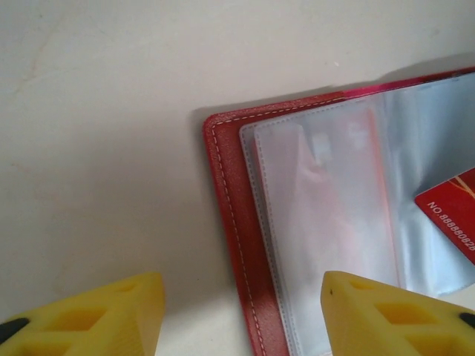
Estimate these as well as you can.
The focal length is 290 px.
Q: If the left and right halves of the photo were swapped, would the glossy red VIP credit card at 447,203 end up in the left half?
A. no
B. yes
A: B
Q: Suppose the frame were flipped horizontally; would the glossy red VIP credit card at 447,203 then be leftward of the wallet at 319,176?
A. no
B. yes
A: B
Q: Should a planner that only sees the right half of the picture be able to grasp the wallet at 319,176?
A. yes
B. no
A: A
